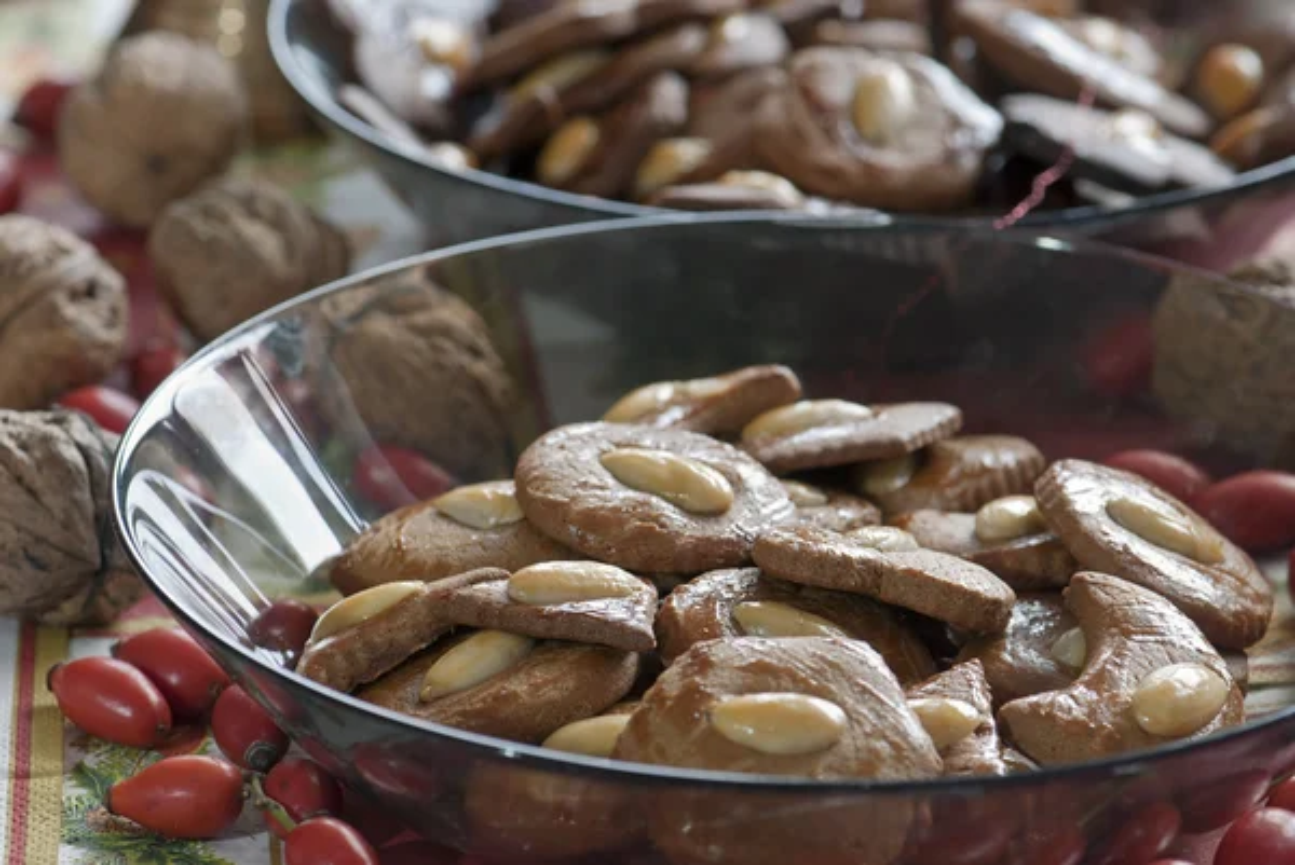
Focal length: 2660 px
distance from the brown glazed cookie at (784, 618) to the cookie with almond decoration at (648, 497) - 3.8cm
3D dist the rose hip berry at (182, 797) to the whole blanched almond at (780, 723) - 10.5cm
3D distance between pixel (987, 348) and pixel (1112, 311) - 2.5cm
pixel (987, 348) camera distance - 51.7cm
